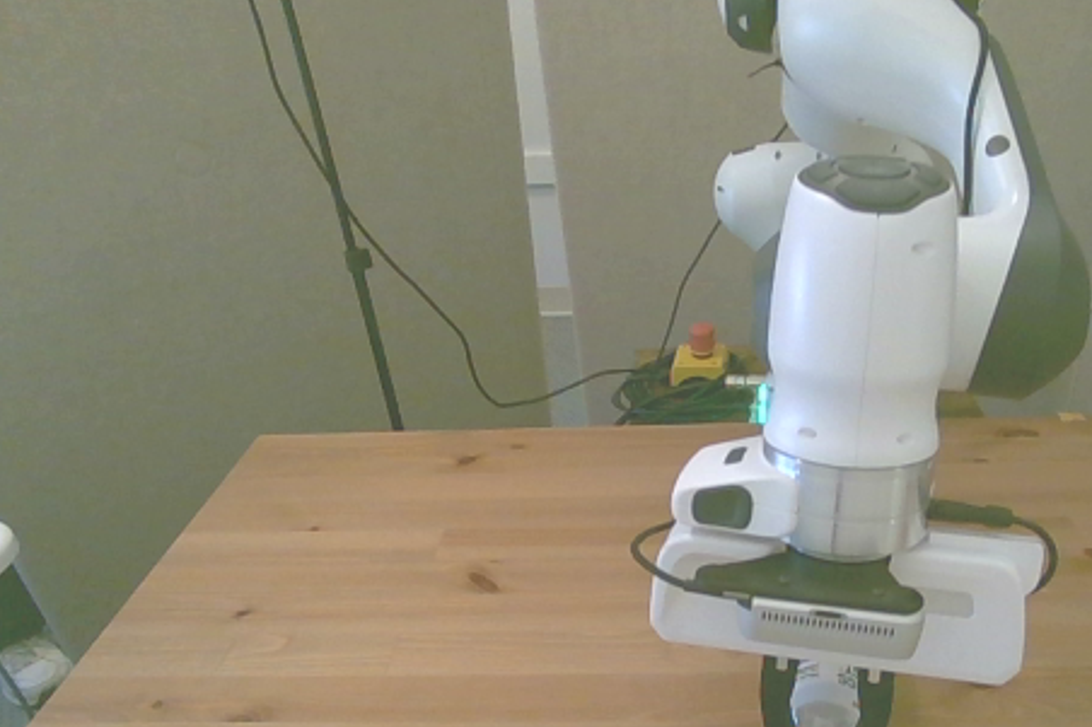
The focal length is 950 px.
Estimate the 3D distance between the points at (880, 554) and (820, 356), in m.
0.104
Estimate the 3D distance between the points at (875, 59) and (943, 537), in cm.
31.1
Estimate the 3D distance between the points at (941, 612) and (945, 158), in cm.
30.3
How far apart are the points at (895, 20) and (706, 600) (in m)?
0.371
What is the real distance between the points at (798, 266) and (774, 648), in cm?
21.0
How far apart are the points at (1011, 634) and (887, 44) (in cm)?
36.4
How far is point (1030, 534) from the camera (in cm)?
48.1
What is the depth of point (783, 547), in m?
0.494
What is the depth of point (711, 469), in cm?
49.6
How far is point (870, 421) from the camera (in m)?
0.436
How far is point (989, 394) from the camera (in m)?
0.525
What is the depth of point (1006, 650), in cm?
48.9
